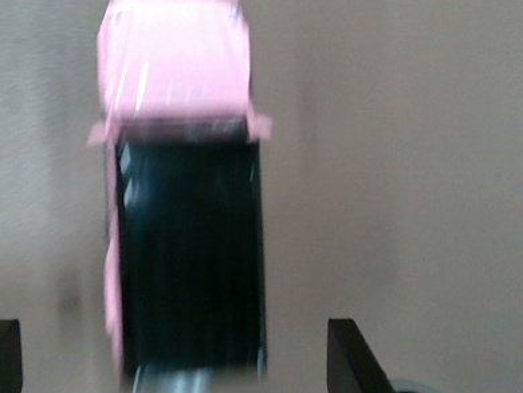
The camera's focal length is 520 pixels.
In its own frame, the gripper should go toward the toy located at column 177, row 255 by 0.3 centimetres to the right and 3.3 centimetres up.
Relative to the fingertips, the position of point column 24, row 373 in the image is lower.
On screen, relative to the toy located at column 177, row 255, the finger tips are lower.
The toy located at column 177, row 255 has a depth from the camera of 13.5 centimetres.
